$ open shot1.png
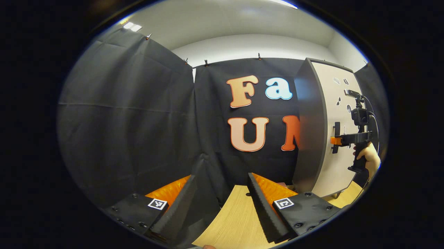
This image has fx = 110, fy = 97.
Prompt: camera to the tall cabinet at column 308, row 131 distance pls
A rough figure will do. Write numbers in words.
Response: forty-eight centimetres

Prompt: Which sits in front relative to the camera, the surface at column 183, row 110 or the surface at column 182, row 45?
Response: the surface at column 183, row 110

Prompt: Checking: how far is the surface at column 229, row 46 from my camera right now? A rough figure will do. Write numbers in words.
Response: one hundred thirteen centimetres

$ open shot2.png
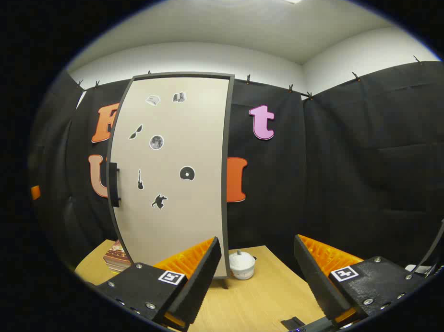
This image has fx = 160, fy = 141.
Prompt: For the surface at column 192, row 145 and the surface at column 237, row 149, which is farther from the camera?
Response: the surface at column 237, row 149

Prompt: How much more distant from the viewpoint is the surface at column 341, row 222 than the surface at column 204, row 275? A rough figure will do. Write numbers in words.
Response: sixty centimetres

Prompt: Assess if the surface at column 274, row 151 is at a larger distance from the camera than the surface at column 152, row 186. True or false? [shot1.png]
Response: true

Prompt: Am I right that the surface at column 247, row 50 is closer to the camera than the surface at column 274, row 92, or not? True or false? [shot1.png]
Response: false

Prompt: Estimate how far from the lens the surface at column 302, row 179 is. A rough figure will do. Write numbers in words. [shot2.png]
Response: one hundred nineteen centimetres

